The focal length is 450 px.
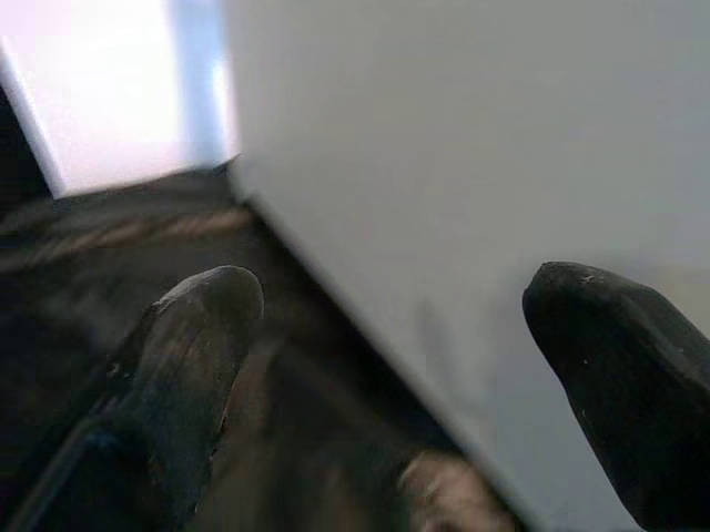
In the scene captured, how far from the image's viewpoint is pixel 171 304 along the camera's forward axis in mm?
75

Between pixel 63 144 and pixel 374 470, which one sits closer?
pixel 374 470

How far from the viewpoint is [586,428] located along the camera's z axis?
0.268 feet

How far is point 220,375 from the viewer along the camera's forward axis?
8.0cm

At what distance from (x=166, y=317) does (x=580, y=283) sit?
2.85 inches

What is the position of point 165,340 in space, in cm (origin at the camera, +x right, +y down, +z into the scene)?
(-2.9, 1.1, 6.7)

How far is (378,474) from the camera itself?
310 mm

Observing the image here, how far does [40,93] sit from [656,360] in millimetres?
608

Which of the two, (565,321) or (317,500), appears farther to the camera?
(317,500)

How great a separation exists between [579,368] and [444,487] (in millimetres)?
254

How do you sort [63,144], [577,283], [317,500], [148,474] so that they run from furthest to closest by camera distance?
1. [63,144]
2. [317,500]
3. [577,283]
4. [148,474]

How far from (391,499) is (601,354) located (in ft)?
0.86

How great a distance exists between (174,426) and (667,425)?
0.229 feet

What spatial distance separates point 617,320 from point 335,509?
273 mm

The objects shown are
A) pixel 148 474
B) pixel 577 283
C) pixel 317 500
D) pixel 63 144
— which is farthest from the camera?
pixel 63 144

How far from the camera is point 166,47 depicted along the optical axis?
0.52 meters

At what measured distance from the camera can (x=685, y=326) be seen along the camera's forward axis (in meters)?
0.07

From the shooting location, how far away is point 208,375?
7.3 centimetres

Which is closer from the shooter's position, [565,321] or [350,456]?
[565,321]

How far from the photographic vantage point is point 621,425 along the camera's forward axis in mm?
71

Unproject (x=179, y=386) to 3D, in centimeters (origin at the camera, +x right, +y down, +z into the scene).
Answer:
(-2.6, 1.8, 6.5)

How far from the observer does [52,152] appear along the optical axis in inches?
20.37

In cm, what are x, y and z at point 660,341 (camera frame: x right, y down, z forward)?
(4.4, 1.1, 6.5)
